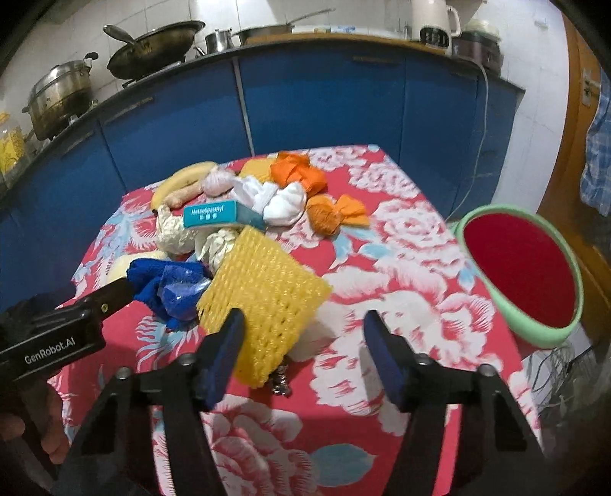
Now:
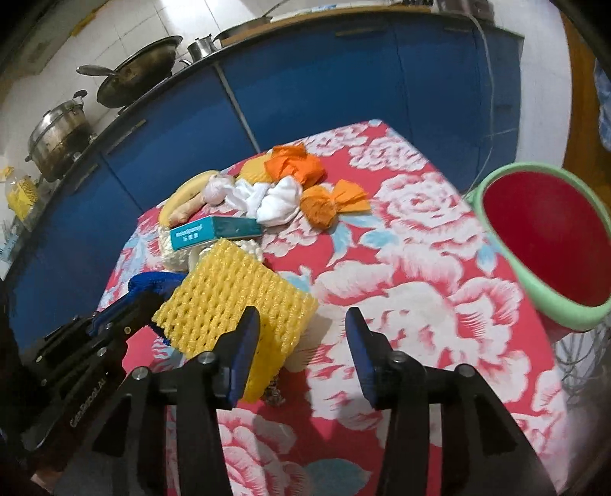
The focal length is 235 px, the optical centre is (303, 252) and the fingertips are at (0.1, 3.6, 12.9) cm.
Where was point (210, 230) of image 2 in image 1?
[232, 213]
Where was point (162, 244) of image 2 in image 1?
[161, 223]
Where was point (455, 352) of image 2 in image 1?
[441, 351]
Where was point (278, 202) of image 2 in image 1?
[285, 203]
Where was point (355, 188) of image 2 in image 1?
[357, 204]
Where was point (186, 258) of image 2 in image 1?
[188, 241]
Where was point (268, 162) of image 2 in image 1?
[274, 165]
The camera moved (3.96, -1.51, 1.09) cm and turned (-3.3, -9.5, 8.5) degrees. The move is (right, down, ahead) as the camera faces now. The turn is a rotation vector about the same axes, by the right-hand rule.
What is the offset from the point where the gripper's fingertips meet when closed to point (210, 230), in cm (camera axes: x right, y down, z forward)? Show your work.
In image 1: (232, 213)
Lens distortion: small
Corrected for the turn = (232, 213) rotated by (3.3, 9.5, -8.5) degrees = (266, 209)
Shift in x = 266 - 210 = 56 px
Pixels from centre = 266 - 303 = -37 px
Depth = (focal length × move right - pixels from centre × move ahead) / shift = (235 × 3.96 - (-37) × 1.09) / 56 = (930.6 - (-40.33)) / 56 = 970.93 / 56 = 17.3 cm
Right of the camera ≈ -7.2 cm
Down from the camera ≈ -1.7 cm
Offset = (right, down, depth) - fingertips = (-7.2, -1.7, 17.3) - (0.1, 3.6, 12.9) = (-7.3, -5.3, 4.4) cm
Between the fingers? no
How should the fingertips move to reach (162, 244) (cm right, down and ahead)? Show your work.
In image 1: (161, 223)
Lens distortion: significant, but it mostly cancels in the depth
Corrected for the turn = (161, 223) rotated by (3.3, 9.5, -8.5) degrees = (206, 229)
Shift in x = 206 - 162 = 44 px
Pixels from centre = 206 - 303 = -97 px
Depth = (focal length × move right - pixels from centre × move ahead) / shift = (235 × 3.96 - (-97) × 1.09) / 44 = (930.6 - (-105.73)) / 44 = 1036.33 / 44 = 23.6 cm
Right of the camera ≈ -16.3 cm
Down from the camera ≈ -1.0 cm
Offset = (right, down, depth) - fingertips = (-16.3, -1.0, 23.6) - (0.1, 3.6, 12.9) = (-16.4, -4.6, 10.7) cm
Between the fingers? no
